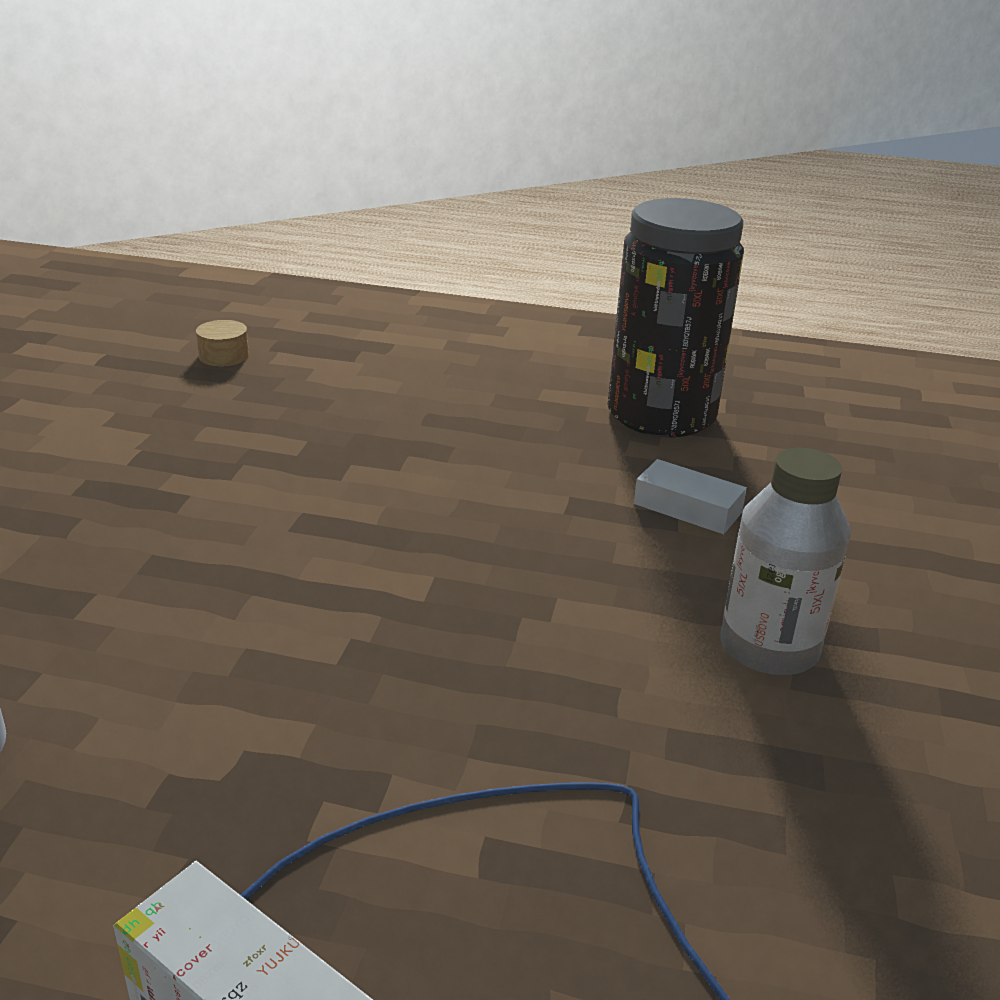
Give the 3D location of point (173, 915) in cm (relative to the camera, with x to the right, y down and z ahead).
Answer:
(-9.8, 12.5, 33.0)

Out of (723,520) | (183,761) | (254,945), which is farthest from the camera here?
(723,520)

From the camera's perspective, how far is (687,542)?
638mm

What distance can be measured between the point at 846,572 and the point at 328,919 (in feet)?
1.15

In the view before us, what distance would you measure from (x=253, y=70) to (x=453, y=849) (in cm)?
334.6

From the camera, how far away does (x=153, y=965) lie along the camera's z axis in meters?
0.32

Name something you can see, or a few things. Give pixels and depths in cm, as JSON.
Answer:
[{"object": "jar", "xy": [675, 315], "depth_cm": 69.5}, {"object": "block", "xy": [690, 496], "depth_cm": 64.8}]

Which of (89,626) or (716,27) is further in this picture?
(716,27)

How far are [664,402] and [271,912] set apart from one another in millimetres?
430

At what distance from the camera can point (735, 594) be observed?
0.54 m

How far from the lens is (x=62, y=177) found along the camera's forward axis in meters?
3.23

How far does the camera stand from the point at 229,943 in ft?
1.06

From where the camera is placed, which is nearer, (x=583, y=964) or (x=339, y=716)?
(x=583, y=964)

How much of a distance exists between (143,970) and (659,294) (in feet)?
1.63

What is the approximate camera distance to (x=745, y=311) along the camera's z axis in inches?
122.24

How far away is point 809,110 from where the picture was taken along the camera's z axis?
459.4cm

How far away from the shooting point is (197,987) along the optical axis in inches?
12.22

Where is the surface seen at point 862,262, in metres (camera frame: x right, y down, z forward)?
(1.156, -0.757, 3.501)
